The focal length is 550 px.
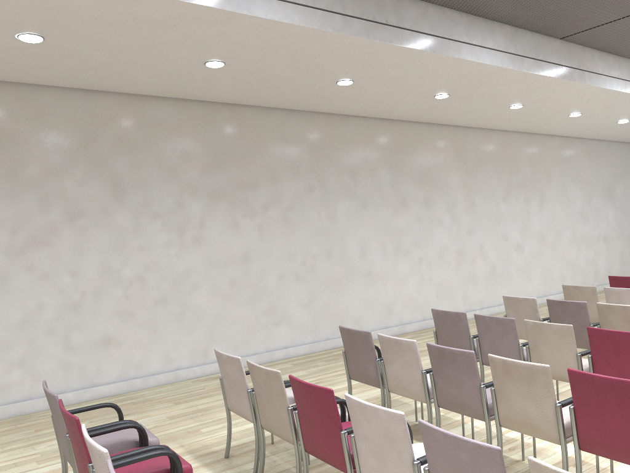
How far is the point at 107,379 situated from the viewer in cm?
629

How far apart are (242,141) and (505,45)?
136 inches

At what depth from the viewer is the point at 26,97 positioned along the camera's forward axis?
231 inches

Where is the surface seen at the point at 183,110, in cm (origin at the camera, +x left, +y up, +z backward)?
(166, 159, -688)

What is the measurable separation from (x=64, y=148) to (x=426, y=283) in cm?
598

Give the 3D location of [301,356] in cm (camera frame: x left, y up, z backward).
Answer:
(20, -169, -772)

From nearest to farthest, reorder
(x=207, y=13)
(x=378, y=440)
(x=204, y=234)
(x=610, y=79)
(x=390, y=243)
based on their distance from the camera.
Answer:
(x=378, y=440) < (x=207, y=13) < (x=204, y=234) < (x=610, y=79) < (x=390, y=243)

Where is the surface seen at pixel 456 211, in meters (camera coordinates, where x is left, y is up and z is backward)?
(-2.54, 0.46, -9.81)

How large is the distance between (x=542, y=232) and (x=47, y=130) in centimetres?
943

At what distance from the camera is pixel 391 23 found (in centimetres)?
520

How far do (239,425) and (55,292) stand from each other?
2.60 m

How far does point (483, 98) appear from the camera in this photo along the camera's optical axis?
771 centimetres

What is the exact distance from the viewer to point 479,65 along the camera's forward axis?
6.07 m

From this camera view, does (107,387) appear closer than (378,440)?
No

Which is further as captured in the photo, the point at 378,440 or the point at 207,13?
the point at 207,13

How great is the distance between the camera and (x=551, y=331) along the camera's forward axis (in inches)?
181

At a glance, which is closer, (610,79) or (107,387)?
(107,387)

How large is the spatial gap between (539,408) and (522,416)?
159mm

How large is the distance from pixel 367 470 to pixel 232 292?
4540mm

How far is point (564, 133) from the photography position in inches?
452

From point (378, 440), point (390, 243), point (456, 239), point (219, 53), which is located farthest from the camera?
point (456, 239)

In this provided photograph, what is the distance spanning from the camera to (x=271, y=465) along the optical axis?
13.7ft

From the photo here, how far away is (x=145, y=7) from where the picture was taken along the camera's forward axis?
4.07 m
